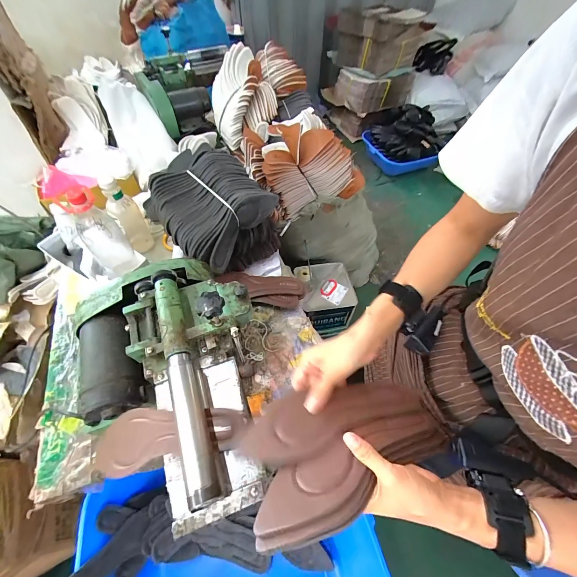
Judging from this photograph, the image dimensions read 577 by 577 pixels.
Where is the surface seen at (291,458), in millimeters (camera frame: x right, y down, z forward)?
(3, 187, 313)

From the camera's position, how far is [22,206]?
1.00m

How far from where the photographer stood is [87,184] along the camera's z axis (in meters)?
0.90

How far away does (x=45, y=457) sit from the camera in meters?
0.55

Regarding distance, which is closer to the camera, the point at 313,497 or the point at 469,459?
the point at 313,497

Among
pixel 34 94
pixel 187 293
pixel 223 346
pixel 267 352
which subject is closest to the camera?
pixel 223 346

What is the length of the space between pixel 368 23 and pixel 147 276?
6.803ft

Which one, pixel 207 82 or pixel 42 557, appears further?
pixel 207 82

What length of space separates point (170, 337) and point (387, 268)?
1.45 meters

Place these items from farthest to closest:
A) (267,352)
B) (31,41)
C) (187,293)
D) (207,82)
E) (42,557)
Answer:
(31,41)
(207,82)
(42,557)
(267,352)
(187,293)

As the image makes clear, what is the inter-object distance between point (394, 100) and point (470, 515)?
8.236ft

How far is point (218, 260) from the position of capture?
637 mm

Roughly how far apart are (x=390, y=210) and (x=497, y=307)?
6.070 feet

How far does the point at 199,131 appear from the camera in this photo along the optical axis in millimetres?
1000

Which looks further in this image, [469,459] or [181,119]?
[181,119]

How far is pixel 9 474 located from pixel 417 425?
104.6 centimetres

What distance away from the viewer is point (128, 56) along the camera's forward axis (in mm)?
1856

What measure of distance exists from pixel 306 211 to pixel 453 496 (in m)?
0.87

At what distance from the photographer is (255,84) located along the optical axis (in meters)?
0.90

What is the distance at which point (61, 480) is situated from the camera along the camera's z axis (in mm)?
526

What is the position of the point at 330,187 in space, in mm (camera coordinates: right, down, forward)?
(140, -333, 942)

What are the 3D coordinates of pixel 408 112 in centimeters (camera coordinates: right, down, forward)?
(79.7, -116.9, 189.6)

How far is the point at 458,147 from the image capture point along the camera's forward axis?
0.32m
